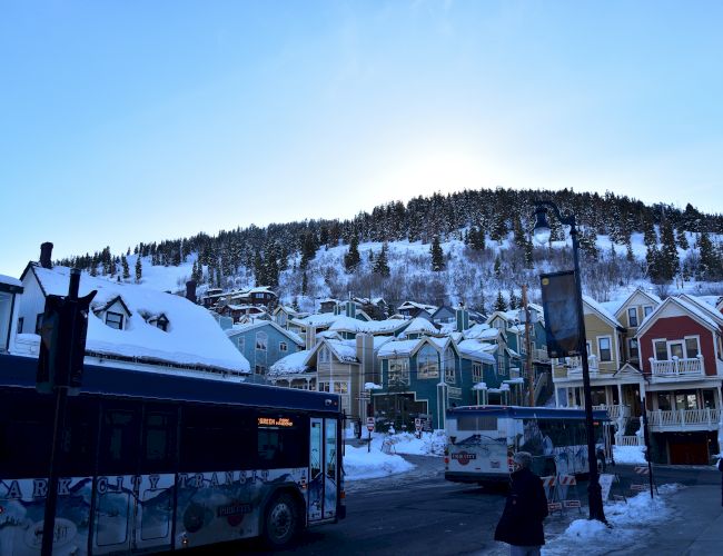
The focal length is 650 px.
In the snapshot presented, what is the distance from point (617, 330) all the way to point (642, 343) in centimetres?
322

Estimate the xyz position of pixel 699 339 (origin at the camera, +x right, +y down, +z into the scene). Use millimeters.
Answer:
(22350, 4087, 42812)

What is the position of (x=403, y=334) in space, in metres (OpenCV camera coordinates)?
(4.43, 5.97, 68.69)

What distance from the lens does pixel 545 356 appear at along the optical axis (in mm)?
69312

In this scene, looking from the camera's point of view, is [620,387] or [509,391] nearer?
[620,387]

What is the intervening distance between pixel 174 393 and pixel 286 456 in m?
2.98

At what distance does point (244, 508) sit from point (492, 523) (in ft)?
22.6

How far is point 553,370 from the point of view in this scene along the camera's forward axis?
4916 centimetres

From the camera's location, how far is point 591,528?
13.1m

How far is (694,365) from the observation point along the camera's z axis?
42.3 m

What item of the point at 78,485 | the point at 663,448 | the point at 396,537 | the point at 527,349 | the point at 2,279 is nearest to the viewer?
the point at 78,485

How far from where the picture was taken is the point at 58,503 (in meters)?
8.41

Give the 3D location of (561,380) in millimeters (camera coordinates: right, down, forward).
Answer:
(15004, 7732, 48594)

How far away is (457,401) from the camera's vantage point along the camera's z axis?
58.9m

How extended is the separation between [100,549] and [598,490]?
398 inches

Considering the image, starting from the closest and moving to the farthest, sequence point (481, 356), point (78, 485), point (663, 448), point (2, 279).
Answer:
point (78, 485), point (2, 279), point (663, 448), point (481, 356)

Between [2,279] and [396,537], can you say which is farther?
[2,279]

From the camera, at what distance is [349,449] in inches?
1508

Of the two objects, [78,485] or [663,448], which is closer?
[78,485]

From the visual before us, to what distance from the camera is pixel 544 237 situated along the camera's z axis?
15.4 metres

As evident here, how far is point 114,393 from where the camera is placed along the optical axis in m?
9.26

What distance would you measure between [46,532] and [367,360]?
190ft

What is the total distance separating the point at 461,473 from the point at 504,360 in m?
46.9
